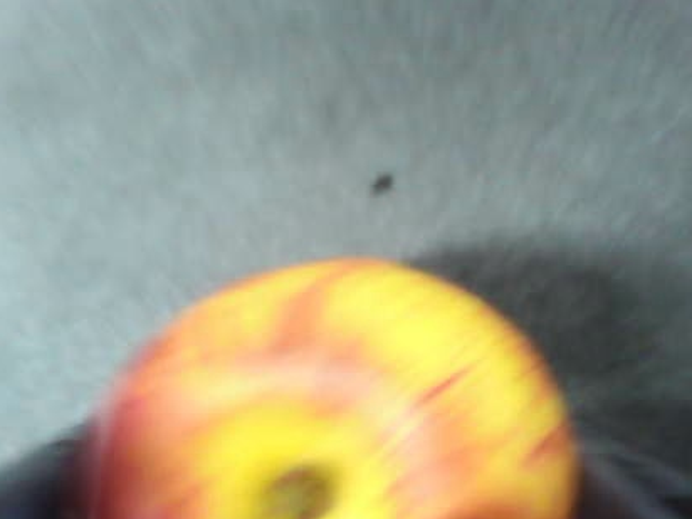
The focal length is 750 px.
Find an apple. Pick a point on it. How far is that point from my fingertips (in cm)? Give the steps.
Where the fingertips would meet: at (328, 436), depth ≈ 13.4 cm
Apple: at (336, 447), depth ≈ 9.2 cm
Forward = object depth - fingertip depth = 9.2 - 13.4 = -4.2 cm
Right of the fingertips ≈ 0.1 cm
Down from the fingertips ≈ -0.7 cm
Straight-line distance = √(forward² + right² + down²) = √((-4.2)² + 0.1² + (-0.7)²) = 4.3 cm
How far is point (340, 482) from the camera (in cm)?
9.1
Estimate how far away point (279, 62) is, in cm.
16.1
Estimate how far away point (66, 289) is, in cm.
15.9
